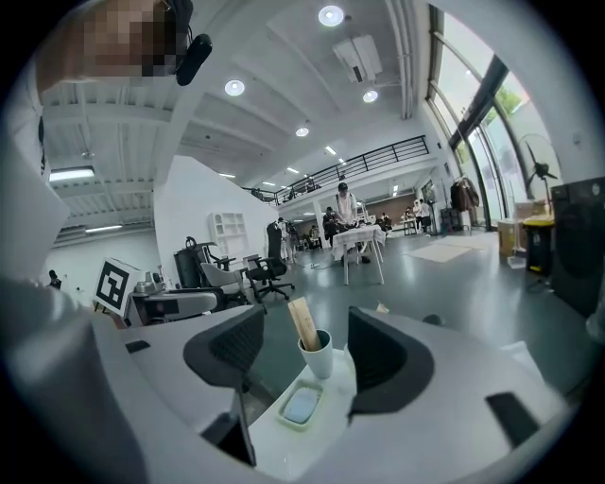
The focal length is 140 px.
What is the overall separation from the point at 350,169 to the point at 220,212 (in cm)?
537.7

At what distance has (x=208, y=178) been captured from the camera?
3413 mm

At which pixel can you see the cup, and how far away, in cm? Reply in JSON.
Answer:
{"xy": [320, 355], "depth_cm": 25.8}

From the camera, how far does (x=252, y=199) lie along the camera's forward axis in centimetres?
473.5

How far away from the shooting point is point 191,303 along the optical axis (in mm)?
161

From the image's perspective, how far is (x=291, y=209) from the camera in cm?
702.5

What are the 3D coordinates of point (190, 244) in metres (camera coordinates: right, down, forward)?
(-1.542, 0.055, 1.656)

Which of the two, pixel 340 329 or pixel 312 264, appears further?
pixel 312 264

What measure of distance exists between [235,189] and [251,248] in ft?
6.41

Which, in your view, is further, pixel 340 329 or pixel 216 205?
pixel 216 205

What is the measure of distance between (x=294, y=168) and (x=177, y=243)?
777.9 cm

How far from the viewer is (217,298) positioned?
19.0cm

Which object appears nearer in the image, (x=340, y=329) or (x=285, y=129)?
(x=340, y=329)

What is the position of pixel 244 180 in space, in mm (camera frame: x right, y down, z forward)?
(-3944, -4030, 8740)

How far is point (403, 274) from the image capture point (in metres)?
1.75

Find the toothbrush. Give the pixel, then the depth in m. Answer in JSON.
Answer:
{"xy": [303, 324], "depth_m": 0.313}

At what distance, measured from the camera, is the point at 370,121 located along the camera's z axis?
4.40 m

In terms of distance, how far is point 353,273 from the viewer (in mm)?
2358

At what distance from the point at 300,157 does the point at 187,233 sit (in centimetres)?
632.2
